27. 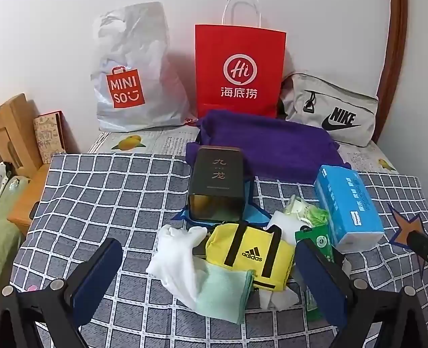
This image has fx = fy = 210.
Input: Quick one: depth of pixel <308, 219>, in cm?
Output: 30.0 cm
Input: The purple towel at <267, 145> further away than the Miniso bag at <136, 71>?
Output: yep
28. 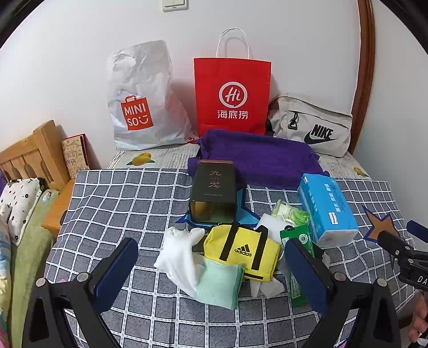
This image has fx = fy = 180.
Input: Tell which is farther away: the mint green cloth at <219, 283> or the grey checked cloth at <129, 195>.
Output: the grey checked cloth
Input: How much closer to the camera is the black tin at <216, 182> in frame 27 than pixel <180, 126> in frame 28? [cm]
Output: 22.2 cm
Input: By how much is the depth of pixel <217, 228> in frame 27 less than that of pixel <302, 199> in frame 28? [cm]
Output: 9.2 cm
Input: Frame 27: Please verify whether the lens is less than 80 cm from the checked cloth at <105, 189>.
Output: yep
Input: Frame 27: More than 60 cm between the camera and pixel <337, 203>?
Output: nope
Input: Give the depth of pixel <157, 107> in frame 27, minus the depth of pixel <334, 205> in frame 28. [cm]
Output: 19.9 cm
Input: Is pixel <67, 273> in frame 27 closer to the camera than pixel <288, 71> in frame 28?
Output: yep
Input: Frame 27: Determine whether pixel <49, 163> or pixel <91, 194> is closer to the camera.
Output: pixel <91, 194>
